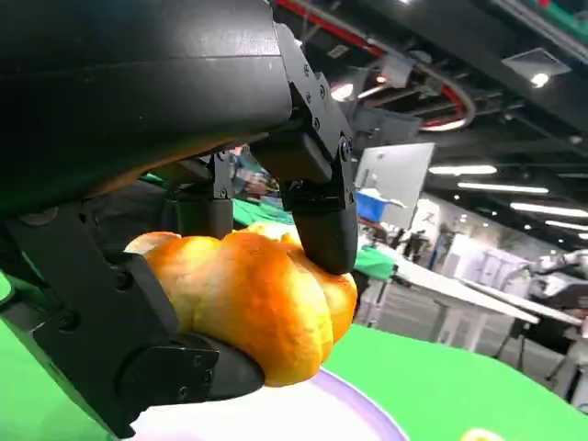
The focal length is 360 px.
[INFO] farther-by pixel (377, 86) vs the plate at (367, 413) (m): 5.1
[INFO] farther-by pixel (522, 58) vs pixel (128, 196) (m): 2.7
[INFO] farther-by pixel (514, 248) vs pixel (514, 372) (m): 5.4
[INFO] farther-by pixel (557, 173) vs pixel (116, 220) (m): 4.7
